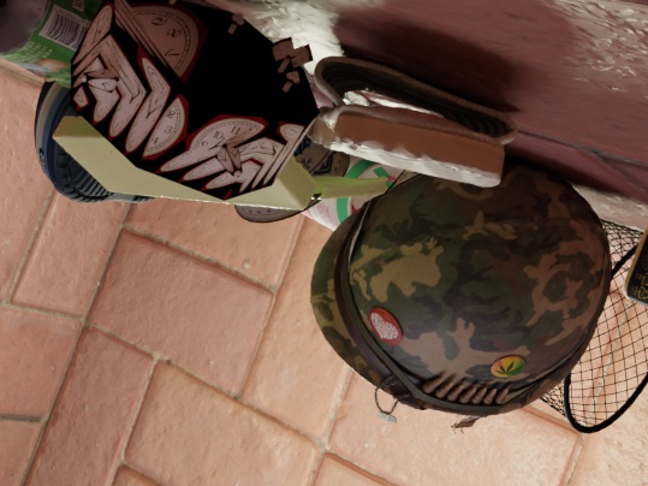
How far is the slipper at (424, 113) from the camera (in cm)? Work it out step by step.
Edges: (312, 78), (514, 137)
Physical span across the view ≈ 11.4 cm
Span in the image = √((514 − 312)² + (137 − 78)²) = 210 px
Focal length ≈ 1100 px
Distance = focal length × physical span / span in the image = 1100 × 11.4 / 210 = 59.7 cm
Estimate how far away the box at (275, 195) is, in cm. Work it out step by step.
Edges: (57, 128), (383, 193)
Physical span across the view ≈ 21.4 cm
Span in the image = √((383 − 57)² + (193 − 128)²) = 332 px
Distance = focal length × physical span / span in the image = 1100 × 21.4 / 332 = 70.9 cm
